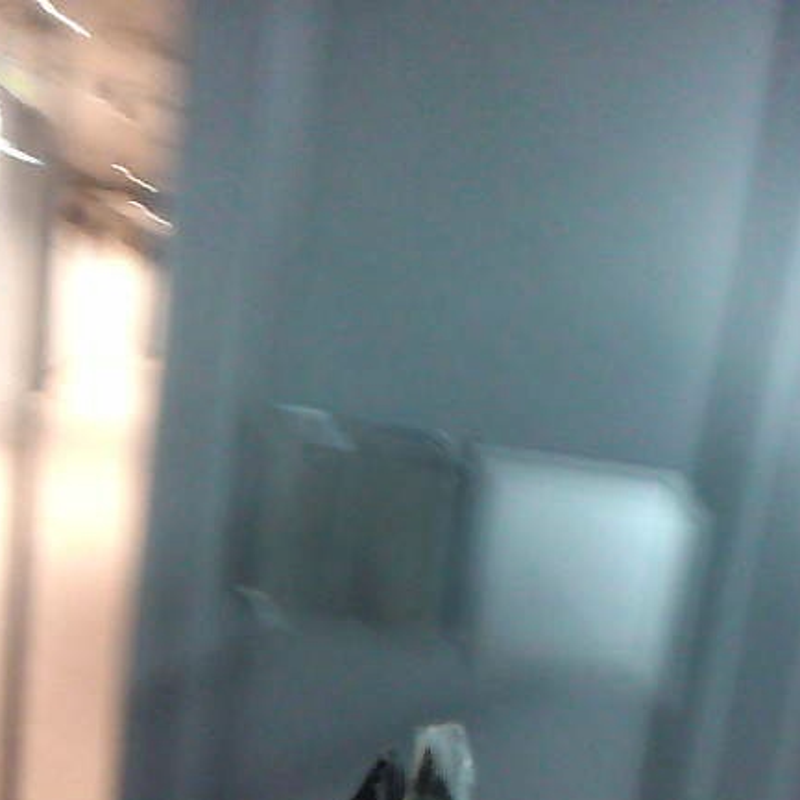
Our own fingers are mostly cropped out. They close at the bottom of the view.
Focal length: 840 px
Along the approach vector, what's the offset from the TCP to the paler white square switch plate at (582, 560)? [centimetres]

21.0 cm more.

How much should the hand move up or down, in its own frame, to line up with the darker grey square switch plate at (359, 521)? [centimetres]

It's 14.5 cm down in the gripper's frame.

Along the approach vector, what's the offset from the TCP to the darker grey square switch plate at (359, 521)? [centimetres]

23.7 cm more.

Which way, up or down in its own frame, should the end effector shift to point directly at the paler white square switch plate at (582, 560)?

Go down.

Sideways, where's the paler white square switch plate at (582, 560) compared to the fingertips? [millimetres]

It comes to 43 mm to the right.

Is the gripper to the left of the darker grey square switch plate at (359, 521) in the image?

no

